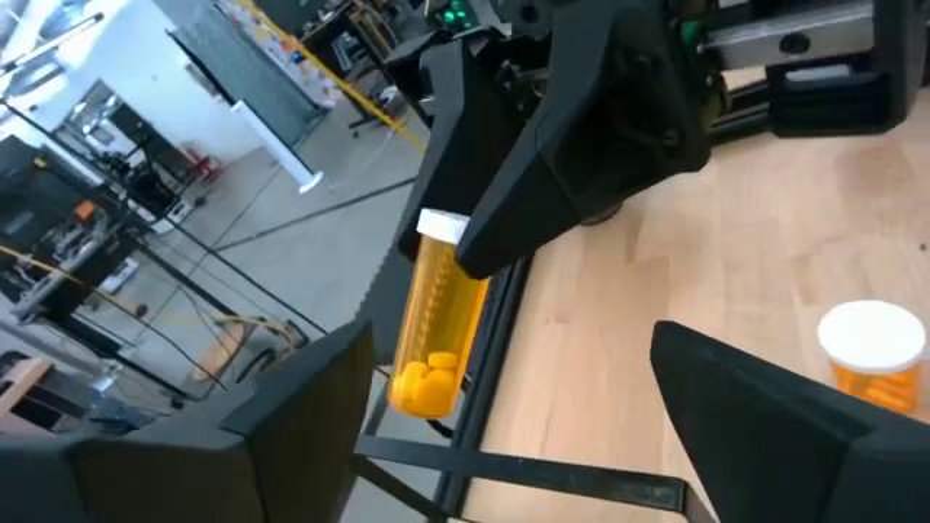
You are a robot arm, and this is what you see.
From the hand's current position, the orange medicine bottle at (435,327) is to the left.
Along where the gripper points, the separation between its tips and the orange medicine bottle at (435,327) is 26 mm.
